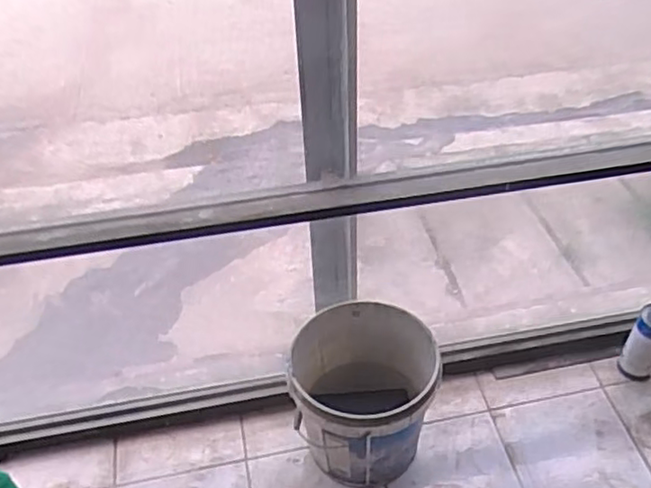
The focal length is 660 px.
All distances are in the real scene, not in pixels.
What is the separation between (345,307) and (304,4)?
638 mm

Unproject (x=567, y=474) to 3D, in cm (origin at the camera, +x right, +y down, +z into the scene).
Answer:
(56.0, 53.6, 146.1)

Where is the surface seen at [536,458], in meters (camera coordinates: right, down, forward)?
(0.502, 0.513, 1.511)

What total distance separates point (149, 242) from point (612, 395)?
1170mm

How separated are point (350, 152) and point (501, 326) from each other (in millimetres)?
752

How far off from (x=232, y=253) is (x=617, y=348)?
163.3 cm

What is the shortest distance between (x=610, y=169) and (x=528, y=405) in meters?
0.64

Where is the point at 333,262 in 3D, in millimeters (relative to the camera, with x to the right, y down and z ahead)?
(18, 45, 1434)

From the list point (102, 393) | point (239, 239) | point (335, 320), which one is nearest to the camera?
point (335, 320)

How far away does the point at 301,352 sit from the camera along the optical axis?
4.963 feet

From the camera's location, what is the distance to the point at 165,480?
150.4 centimetres

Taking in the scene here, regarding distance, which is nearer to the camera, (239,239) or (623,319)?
(623,319)

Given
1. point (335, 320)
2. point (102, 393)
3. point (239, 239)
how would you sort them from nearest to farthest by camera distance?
point (335, 320) < point (102, 393) < point (239, 239)

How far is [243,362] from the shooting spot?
1.72 metres

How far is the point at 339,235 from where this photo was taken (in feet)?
4.57

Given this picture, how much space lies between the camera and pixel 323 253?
4.696ft

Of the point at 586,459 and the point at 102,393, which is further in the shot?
the point at 102,393

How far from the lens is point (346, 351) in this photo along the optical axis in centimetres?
150.9

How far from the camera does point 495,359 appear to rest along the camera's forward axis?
1.69 m

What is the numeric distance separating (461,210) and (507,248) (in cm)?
25.8

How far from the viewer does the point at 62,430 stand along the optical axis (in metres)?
1.57

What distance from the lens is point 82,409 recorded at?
1.61 meters
